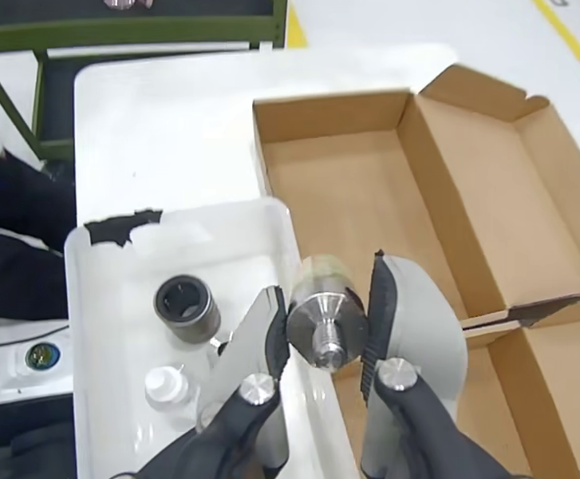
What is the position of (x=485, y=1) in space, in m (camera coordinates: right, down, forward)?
(0.998, -1.239, 1.950)

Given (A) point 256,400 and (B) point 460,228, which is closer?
(A) point 256,400

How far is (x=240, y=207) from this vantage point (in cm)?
38.1

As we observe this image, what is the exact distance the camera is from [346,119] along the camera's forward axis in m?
0.532

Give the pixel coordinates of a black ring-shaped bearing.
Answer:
(186, 309)

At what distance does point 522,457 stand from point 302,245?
34.5 cm

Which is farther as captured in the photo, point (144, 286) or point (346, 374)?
point (144, 286)

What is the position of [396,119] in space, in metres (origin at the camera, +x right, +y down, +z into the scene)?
(0.149, -0.171, 0.548)

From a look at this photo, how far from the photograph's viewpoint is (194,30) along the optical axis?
91.2 centimetres

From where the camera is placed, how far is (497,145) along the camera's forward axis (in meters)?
0.524

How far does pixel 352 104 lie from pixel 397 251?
20.3 cm

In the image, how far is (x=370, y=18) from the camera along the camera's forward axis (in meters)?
1.782

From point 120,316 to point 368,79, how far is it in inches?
19.29

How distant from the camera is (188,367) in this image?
401 millimetres

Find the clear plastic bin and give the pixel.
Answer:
(107, 281)

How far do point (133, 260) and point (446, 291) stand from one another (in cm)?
35.4

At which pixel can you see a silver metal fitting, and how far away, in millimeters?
[321,326], 110 millimeters

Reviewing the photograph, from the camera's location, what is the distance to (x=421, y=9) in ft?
6.084

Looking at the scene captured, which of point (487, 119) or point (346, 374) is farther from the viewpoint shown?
point (487, 119)

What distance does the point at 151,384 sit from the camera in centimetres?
26.6
